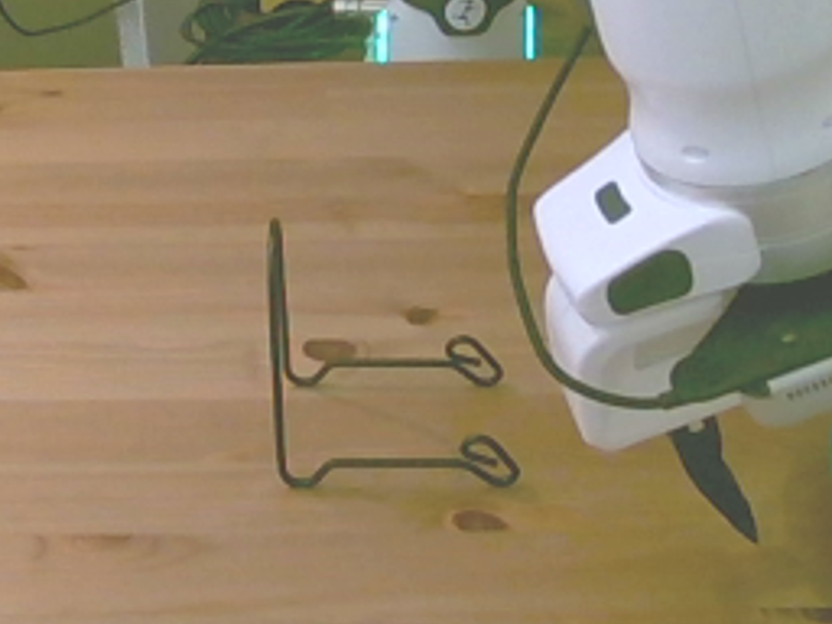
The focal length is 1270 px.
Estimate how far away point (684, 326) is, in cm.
49.1
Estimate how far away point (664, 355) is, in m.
0.495
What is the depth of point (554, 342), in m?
0.504
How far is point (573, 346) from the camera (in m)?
0.482
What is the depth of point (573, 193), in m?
0.495
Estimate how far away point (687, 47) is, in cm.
40.3
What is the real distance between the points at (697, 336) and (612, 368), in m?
0.035
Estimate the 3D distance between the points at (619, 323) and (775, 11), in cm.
13.8
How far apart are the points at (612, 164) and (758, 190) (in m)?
0.072
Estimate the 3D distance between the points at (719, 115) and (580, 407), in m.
0.143
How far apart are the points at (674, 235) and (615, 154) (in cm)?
5.7
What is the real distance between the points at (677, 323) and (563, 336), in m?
0.045
